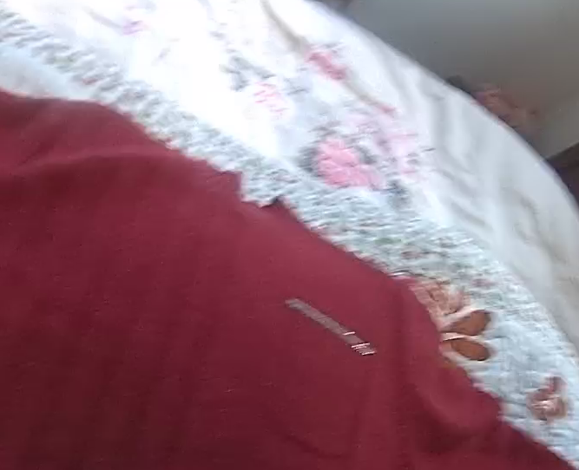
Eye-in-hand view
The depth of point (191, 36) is 928 mm.
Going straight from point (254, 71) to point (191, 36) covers 137 mm.
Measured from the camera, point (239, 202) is 442 mm away.
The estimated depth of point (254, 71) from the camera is 975 mm.
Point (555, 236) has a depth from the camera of 1100 mm.
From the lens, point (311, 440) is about 339 mm away.
